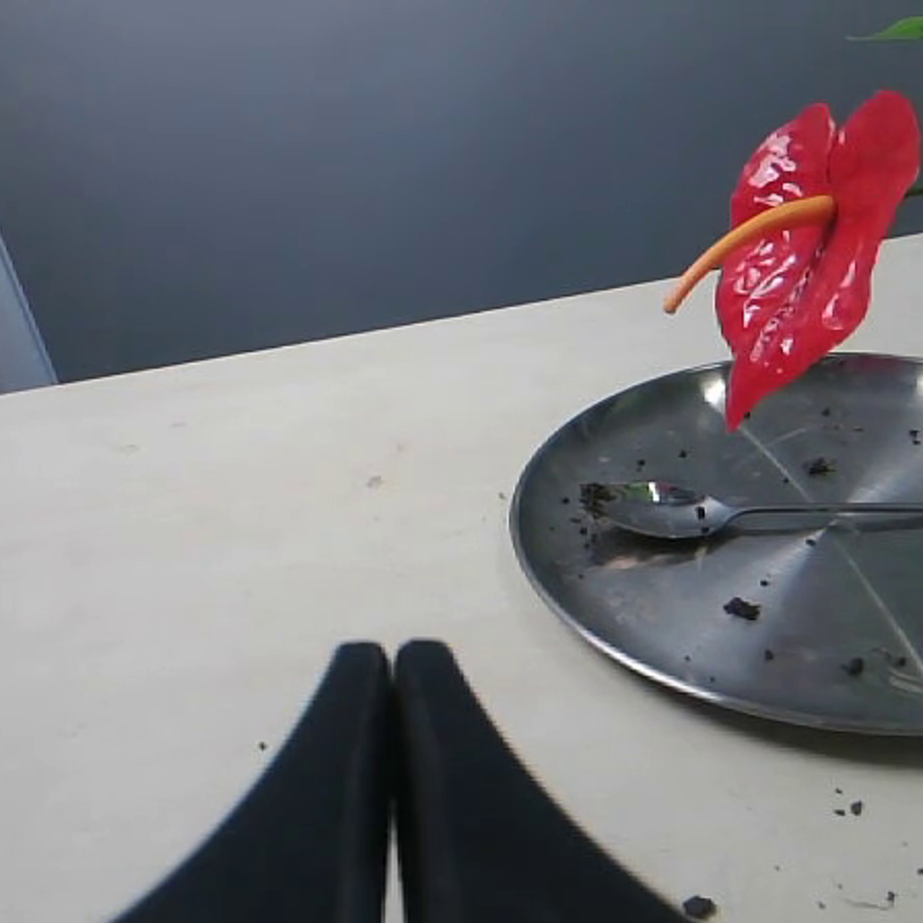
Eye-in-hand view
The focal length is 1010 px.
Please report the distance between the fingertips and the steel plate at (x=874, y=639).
Approximately 321 mm.
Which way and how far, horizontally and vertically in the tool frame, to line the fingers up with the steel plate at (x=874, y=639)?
Right 183 mm, down 128 mm.
